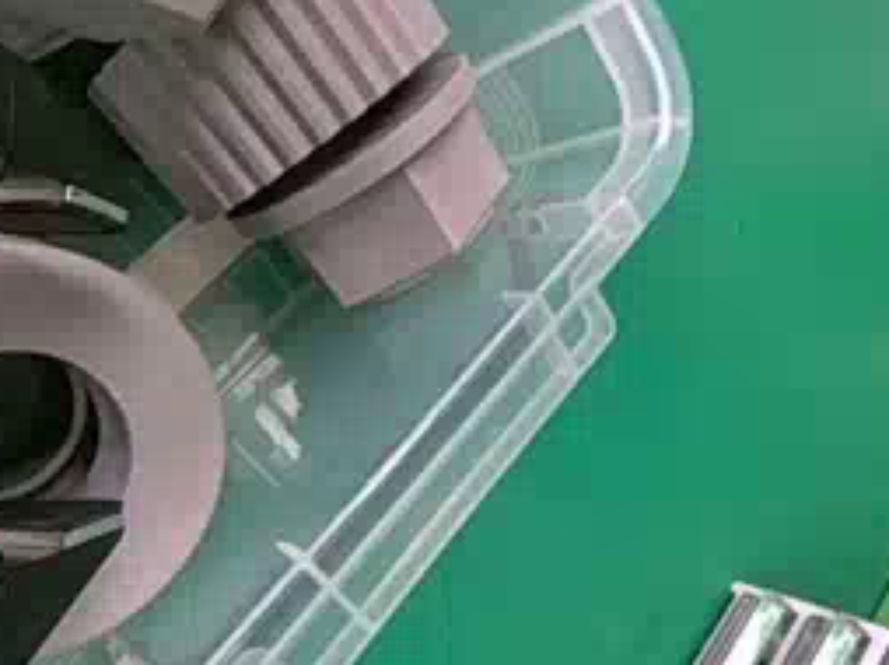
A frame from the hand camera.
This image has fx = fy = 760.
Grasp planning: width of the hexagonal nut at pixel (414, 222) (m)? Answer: 0.032
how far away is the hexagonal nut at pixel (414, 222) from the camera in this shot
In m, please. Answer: 0.242
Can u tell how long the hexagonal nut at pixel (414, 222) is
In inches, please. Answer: 2.9
